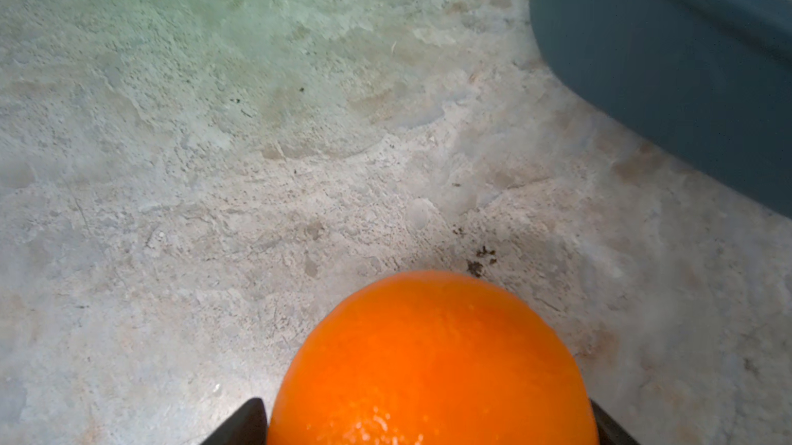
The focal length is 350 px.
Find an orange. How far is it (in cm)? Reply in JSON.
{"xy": [435, 408], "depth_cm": 6.2}
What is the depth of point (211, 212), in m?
0.140
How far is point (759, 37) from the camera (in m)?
0.068
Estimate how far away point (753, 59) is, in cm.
7.3
